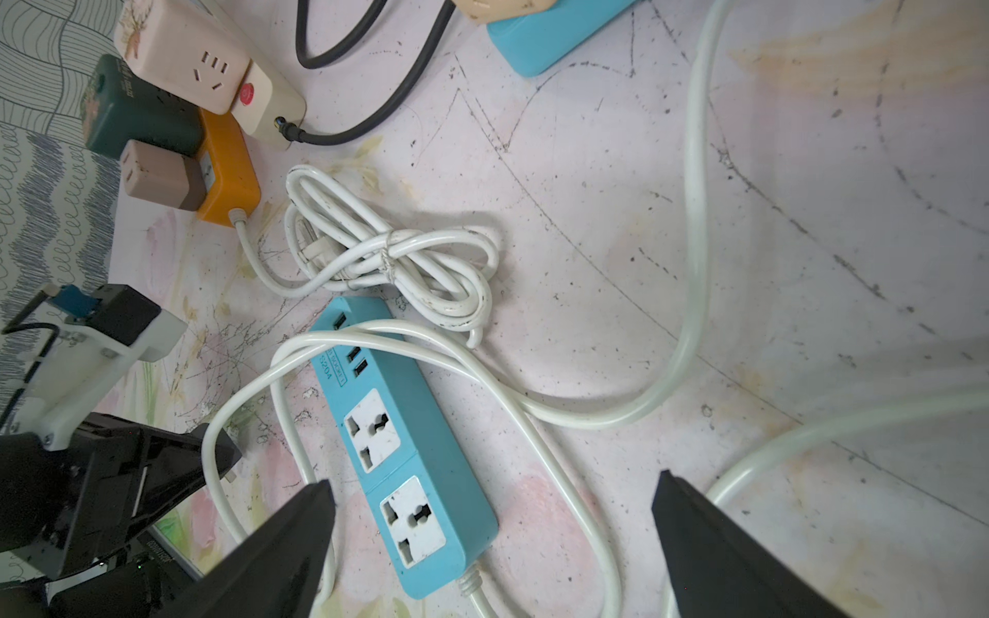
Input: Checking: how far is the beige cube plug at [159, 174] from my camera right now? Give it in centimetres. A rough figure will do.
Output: approx. 27 centimetres
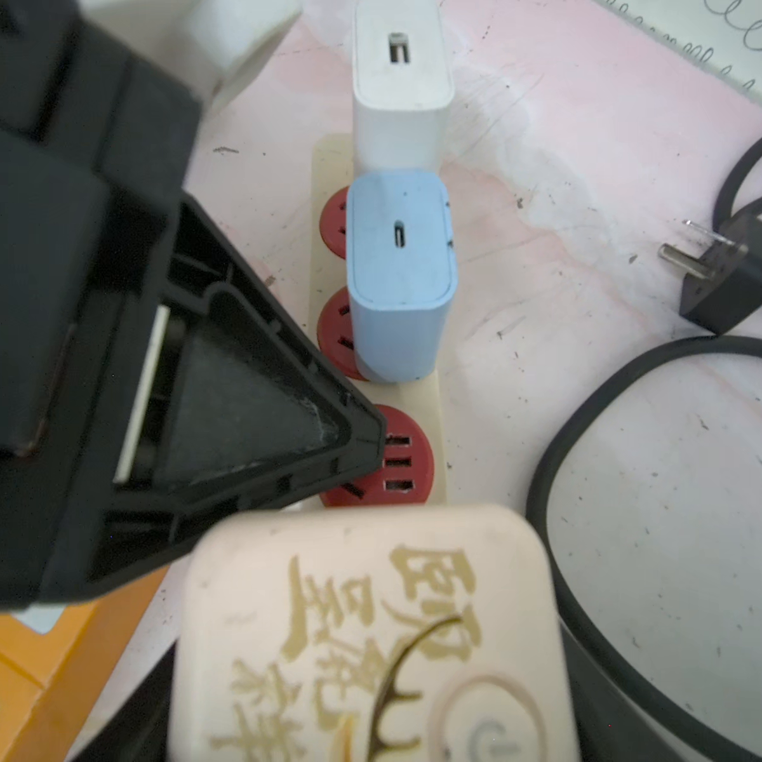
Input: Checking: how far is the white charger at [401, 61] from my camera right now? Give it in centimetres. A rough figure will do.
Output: approx. 13 centimetres
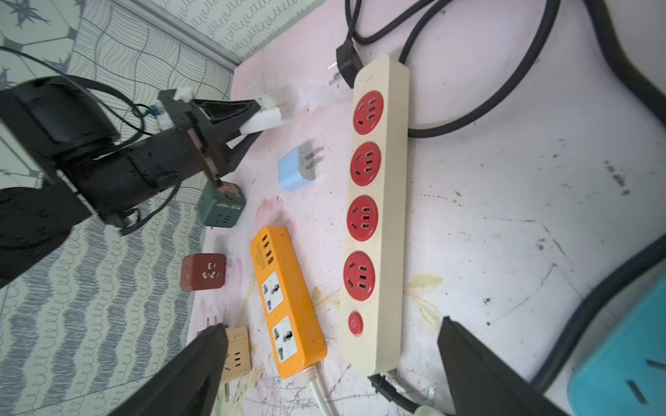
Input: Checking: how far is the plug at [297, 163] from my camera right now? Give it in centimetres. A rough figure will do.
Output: approx. 29 centimetres
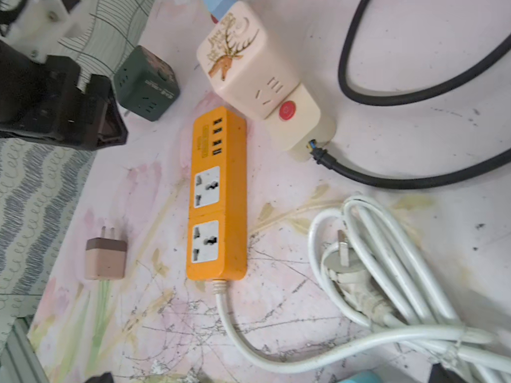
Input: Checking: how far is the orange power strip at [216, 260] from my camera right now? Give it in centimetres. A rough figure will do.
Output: approx. 29 centimetres
